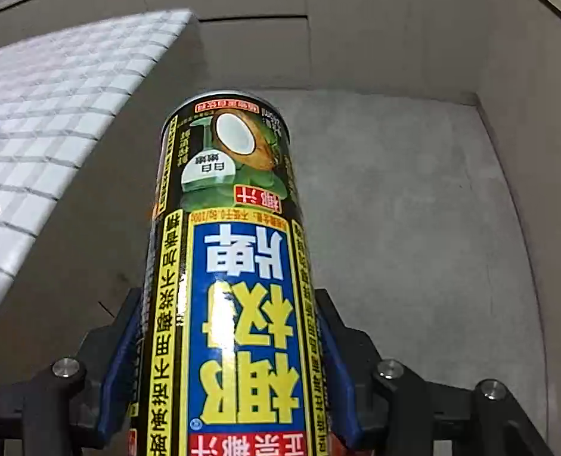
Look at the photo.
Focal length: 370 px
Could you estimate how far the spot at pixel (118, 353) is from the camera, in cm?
About 8.0 centimetres
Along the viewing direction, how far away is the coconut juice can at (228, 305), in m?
About 0.085 metres
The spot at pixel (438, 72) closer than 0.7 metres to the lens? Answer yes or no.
No
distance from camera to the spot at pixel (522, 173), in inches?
About 46.5 inches
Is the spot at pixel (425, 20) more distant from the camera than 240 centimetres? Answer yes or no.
No
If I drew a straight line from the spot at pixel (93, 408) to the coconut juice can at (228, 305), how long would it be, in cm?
About 4.0 centimetres
